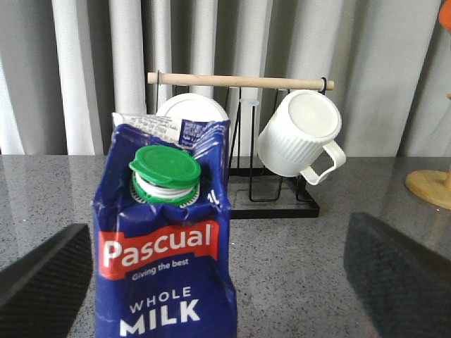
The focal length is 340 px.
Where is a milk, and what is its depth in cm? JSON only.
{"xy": [165, 275], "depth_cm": 15.5}
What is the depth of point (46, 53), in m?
0.560
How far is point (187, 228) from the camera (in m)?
0.154
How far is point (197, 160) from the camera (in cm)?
17.8
